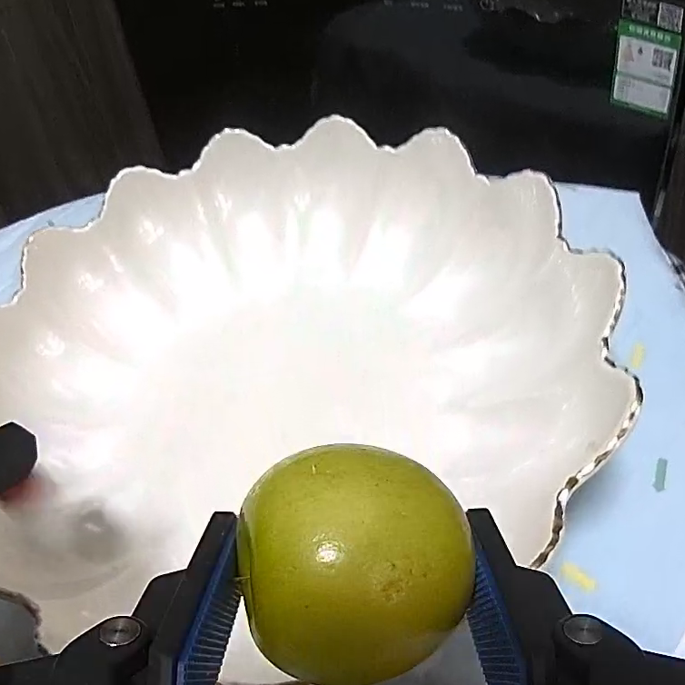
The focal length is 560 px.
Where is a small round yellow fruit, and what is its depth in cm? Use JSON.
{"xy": [352, 540], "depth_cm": 8.8}
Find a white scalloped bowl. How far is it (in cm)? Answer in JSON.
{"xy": [252, 306], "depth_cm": 29.4}
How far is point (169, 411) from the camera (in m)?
0.256
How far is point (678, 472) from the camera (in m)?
0.204
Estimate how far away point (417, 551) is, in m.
0.088
